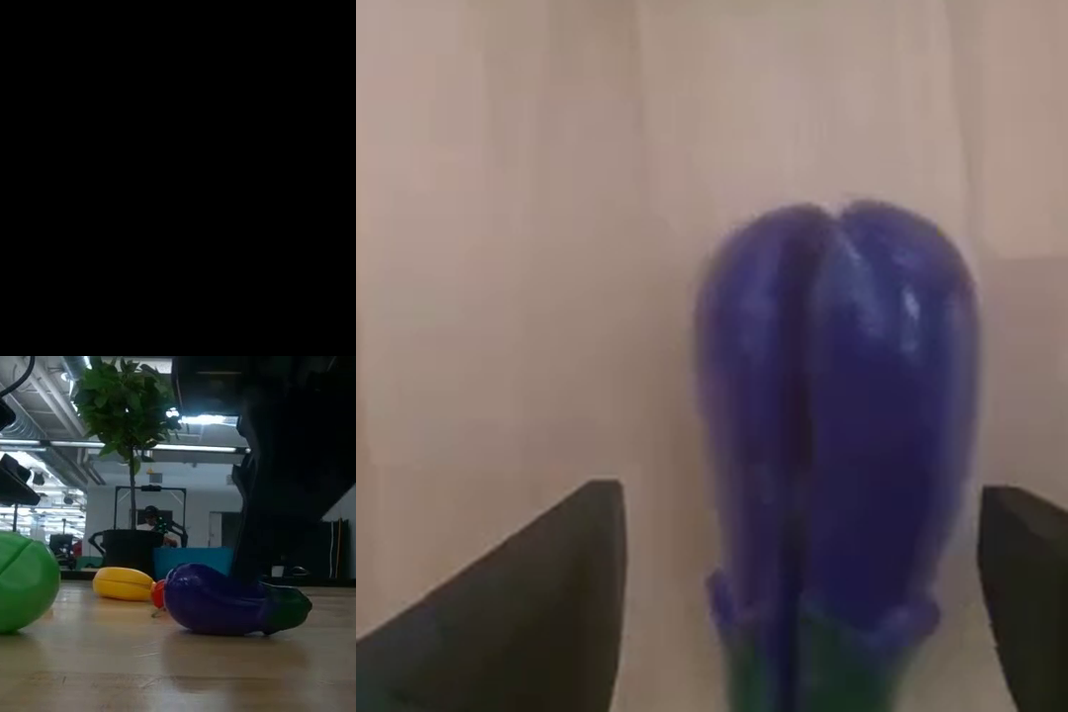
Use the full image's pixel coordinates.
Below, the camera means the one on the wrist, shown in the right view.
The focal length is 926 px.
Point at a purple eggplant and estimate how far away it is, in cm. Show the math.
Position in the image: (838, 414)
Opposite edges: (719, 501), (964, 501)
Size in pixels = 964 - 719 = 245 px
Actual size ≈ 3.0 cm
Depth = focal length · actual size / size in pixels = 926 · 3.0 / 245 = 11.3 cm
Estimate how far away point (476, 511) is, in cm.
14.0
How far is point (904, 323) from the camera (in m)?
0.106
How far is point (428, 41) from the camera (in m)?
0.144
